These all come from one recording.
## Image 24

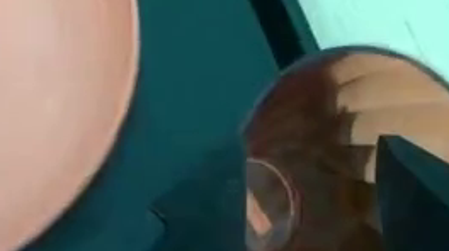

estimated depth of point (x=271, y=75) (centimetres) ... 31.9
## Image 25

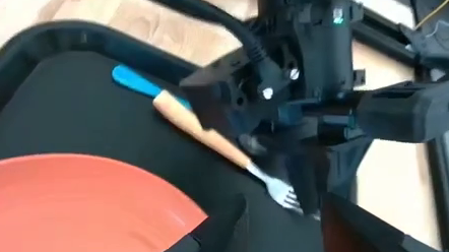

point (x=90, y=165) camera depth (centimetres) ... 24.9
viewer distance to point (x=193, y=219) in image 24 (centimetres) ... 7.1
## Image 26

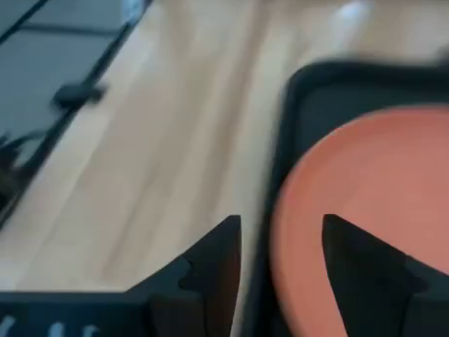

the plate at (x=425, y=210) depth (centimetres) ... 23.2
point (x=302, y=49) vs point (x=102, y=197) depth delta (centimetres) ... 9.0
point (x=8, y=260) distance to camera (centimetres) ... 27.5
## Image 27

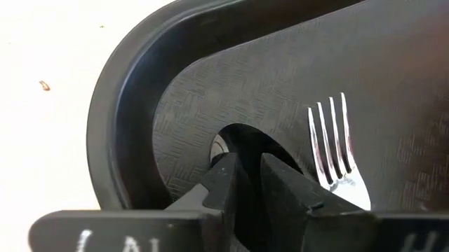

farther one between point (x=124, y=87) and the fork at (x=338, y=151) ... fork at (x=338, y=151)
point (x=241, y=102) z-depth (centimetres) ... 11.9
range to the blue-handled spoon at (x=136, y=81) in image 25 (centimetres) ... 33.6
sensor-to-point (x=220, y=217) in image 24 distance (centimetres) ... 7.6
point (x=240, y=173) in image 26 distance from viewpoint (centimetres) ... 29.1
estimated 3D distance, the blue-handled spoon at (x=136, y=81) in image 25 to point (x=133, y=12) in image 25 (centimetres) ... 10.2
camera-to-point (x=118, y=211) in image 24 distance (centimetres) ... 29.1
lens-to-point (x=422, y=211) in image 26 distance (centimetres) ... 23.2
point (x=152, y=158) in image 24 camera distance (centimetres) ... 29.9
